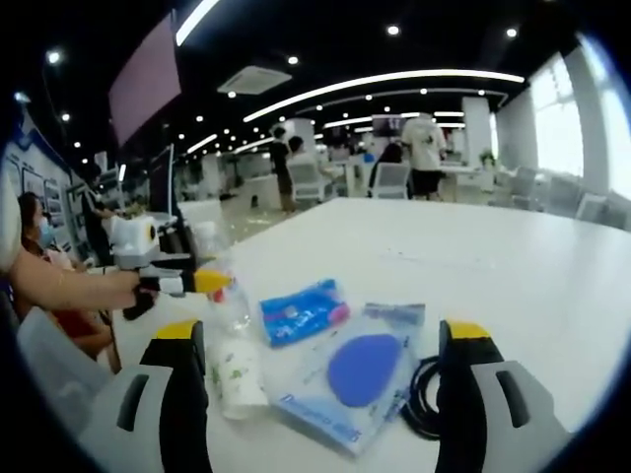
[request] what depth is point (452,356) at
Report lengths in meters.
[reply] 0.065 meters
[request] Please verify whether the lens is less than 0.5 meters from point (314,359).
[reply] Yes
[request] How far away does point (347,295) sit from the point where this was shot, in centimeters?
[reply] 35.8 centimeters
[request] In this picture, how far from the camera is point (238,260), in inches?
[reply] 21.7 inches
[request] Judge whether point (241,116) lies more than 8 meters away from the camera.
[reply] No
